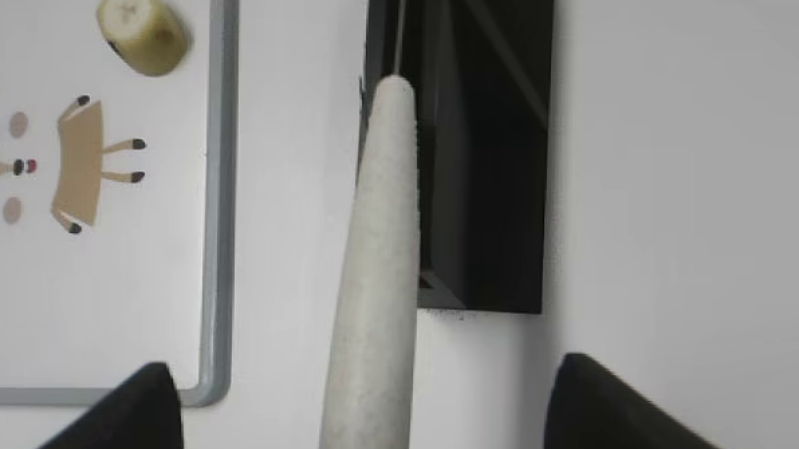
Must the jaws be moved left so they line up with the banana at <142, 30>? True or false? True
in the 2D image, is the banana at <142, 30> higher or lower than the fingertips Higher.
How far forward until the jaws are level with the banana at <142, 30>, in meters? Roughly 0.209 m.
